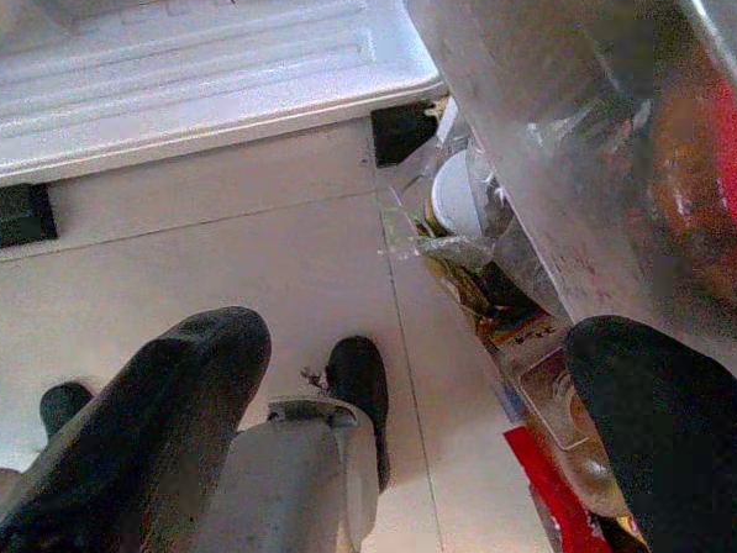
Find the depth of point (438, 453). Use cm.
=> 63.8 centimetres
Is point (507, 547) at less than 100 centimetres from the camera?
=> Yes
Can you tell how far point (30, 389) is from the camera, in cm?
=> 66.0 centimetres
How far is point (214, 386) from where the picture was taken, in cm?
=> 8.1 centimetres
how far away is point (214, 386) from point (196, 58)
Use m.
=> 0.551 metres
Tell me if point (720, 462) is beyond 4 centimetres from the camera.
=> Yes
